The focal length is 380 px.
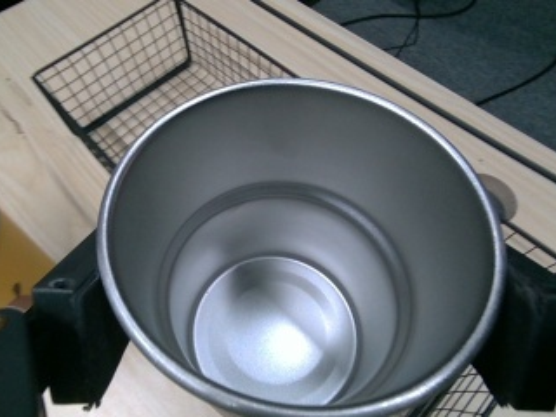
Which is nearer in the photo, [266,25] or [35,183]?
[35,183]

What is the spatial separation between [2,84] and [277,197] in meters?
0.424

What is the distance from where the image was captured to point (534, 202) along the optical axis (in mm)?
327

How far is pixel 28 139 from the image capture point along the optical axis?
0.350m

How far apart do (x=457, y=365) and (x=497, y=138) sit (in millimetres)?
355

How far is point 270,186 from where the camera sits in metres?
0.109

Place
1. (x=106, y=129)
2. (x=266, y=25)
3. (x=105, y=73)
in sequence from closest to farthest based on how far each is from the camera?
(x=106, y=129) → (x=105, y=73) → (x=266, y=25)

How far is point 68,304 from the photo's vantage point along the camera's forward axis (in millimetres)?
61

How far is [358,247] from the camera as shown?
0.367 ft

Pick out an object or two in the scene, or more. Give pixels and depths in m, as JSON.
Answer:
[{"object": "steel cup", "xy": [297, 261], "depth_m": 0.129}]

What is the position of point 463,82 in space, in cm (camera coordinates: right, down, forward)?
(61.5, -42.1, 130.7)

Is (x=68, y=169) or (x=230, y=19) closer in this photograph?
(x=68, y=169)

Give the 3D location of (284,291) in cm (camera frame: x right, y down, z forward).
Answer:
(0.2, 2.8, 12.8)

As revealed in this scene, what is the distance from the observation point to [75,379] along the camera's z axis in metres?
0.067

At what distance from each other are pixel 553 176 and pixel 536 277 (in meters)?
0.332

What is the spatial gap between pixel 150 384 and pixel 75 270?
22.0cm

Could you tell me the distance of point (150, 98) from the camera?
0.376 metres

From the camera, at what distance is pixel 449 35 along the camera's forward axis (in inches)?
55.86
